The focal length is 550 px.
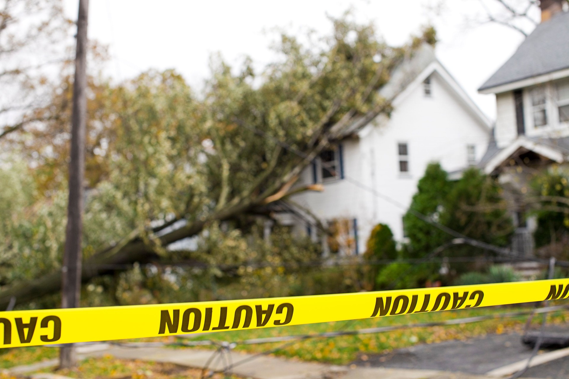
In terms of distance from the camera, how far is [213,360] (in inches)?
356

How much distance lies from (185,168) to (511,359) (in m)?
11.1

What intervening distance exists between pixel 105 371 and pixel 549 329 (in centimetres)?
771

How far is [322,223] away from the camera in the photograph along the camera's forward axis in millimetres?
19609

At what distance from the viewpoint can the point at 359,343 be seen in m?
9.38

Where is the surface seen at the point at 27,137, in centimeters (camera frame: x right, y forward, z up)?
(-972, 2069, 197)

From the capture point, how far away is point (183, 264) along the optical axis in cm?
1543

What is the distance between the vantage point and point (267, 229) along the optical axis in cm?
1938

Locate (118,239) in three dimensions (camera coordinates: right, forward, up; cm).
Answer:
(-447, 1477, -134)

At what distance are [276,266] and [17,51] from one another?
33.3ft

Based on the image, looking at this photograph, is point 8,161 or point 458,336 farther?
point 8,161

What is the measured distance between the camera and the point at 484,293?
3.12m

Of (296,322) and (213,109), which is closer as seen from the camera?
(296,322)

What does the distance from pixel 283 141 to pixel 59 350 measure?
9.72 metres

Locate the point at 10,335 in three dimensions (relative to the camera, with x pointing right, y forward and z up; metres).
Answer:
(-1.20, 2.39, -0.64)

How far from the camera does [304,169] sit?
70.3ft

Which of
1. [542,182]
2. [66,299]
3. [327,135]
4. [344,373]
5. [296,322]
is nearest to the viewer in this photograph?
[296,322]

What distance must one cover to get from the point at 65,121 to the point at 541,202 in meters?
15.2

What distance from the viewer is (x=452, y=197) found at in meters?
15.6

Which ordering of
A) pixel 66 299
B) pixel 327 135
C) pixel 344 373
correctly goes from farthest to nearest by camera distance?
pixel 327 135 → pixel 66 299 → pixel 344 373

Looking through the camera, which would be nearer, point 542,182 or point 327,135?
point 542,182

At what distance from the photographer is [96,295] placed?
1488cm

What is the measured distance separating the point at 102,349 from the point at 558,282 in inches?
386
